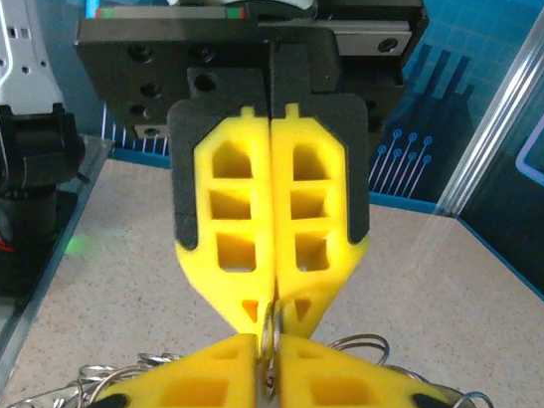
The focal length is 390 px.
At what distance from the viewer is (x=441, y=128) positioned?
806mm

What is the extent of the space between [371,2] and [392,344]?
40.2cm

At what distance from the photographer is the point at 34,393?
283 millimetres

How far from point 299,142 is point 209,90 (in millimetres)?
30

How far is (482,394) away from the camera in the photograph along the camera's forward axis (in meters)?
0.396

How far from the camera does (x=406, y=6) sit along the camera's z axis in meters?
0.119

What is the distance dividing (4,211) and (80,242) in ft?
0.308

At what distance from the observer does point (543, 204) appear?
2.295 feet

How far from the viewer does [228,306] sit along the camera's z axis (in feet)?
0.322

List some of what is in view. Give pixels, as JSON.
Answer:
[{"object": "keyring", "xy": [269, 326]}]

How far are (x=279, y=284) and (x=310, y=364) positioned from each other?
2.8 centimetres

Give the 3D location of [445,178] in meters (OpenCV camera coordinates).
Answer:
(0.384, -0.056, 0.873)

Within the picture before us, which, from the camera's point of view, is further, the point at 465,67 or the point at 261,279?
the point at 465,67

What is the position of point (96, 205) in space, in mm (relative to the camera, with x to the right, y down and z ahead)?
(-235, 2, 514)

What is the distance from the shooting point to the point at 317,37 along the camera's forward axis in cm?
11.2

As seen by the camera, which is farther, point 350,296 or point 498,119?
point 498,119

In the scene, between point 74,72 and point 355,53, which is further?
point 74,72

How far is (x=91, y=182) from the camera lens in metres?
0.557
